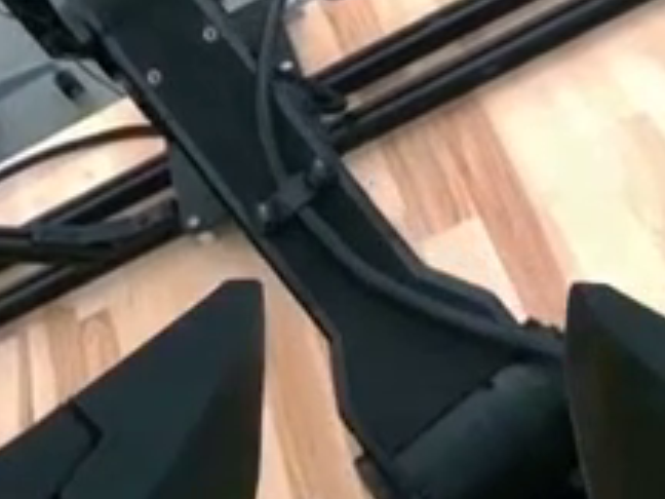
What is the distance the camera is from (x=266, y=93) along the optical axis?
0.34 metres

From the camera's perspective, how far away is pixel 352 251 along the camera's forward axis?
335mm

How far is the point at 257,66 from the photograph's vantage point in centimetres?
34.1

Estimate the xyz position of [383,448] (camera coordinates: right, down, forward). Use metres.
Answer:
(0.016, 0.063, 0.329)

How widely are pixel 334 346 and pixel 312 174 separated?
2.26 inches

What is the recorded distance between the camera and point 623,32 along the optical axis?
71.1 cm

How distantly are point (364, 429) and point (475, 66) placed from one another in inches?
17.86

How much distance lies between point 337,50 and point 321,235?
49.9 centimetres

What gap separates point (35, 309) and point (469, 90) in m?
0.38

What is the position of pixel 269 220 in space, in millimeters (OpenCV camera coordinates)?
(-21, -10, 334)

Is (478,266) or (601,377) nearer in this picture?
(601,377)

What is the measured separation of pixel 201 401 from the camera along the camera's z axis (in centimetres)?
7.8

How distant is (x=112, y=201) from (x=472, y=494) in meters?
0.54

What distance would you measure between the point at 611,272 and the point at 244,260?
264 millimetres

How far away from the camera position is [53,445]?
0.07 meters

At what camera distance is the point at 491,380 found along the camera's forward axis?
331mm

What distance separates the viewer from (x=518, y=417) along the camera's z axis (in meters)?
0.33

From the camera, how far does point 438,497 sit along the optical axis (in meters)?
0.33

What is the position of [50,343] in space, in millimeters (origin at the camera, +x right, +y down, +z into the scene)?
(-214, 70, 768)
